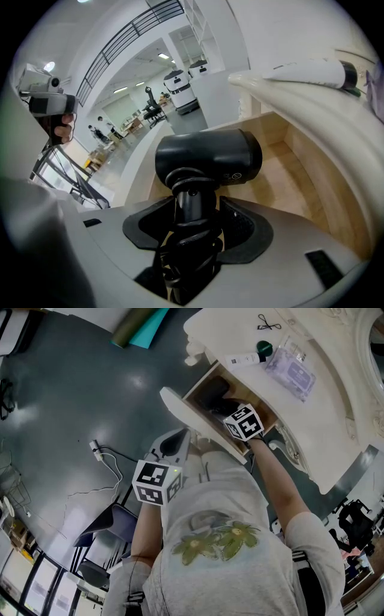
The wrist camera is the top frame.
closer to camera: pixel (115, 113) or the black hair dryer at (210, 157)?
The black hair dryer at (210, 157).
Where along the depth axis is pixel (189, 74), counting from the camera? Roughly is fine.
202 cm.
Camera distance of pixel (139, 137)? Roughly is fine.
275 cm.
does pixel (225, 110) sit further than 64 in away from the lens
No.
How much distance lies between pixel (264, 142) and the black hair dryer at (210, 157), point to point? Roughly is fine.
15 cm.
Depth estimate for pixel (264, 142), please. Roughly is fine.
16 cm.
